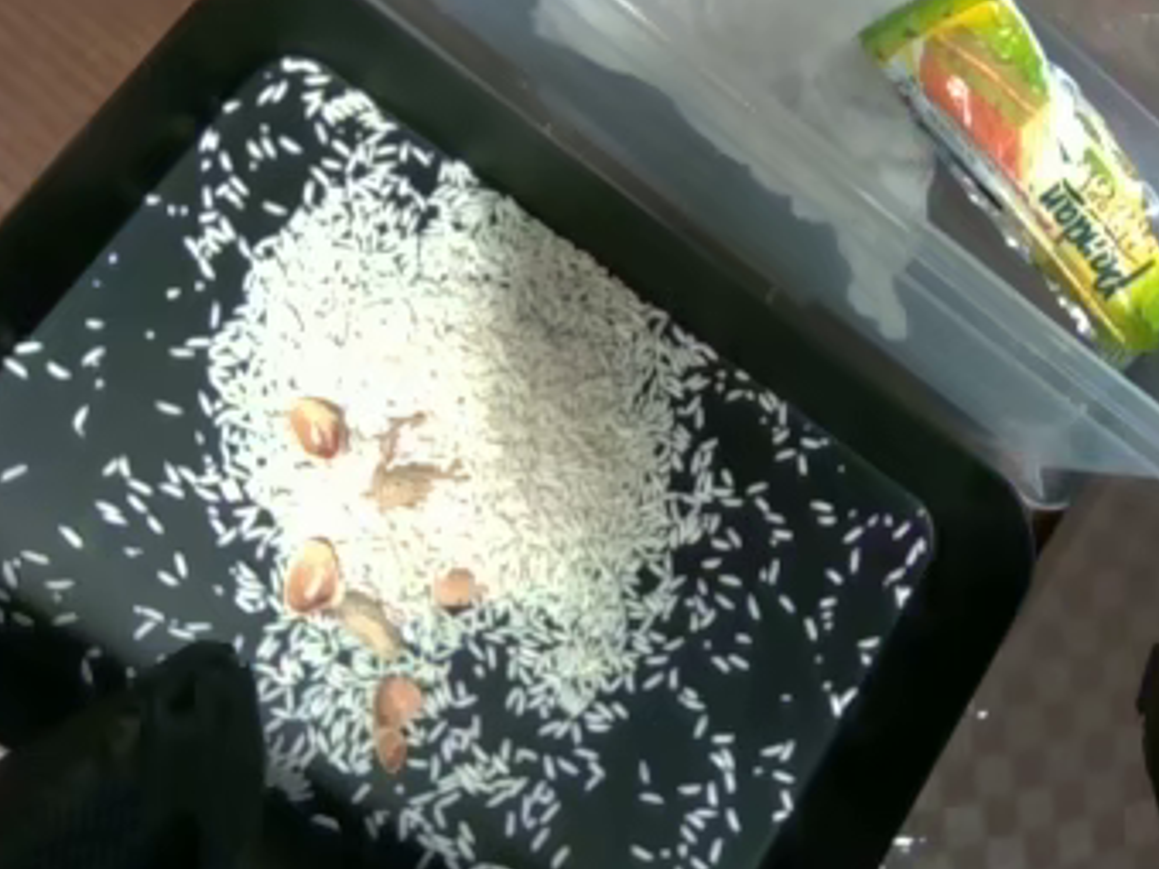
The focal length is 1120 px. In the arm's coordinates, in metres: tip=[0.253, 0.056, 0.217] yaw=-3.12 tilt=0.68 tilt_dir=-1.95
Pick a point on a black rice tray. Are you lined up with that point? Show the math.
Black rice tray: at (282, 415)
Spot straight below the gripper: (446, 545)
Offset right in the image: about -0.045 m
Offset up in the image: about 0.035 m
Image right, in the arm's axes = (cos(yaw), sin(yaw)) = (cos(-3.12), sin(-3.12)) = (-1.000, -0.022)
Image up, in the arm's axes = (-sin(yaw), cos(yaw)) = (0.022, -1.000)
Move = offset right * image right + offset up * image up = -0.045 * (-1.000, -0.022) + 0.035 * (0.022, -1.000) = (0.046, -0.034) m
New position = tip + move = (0.253, 0.056) + (0.046, -0.034) = (0.299, 0.022) m
Distance to move = sqrt(0.046^2 + (-0.034)^2) = 0.057 m
Lined up (within 0.02 m)? 0.057 >= 0.02, so no
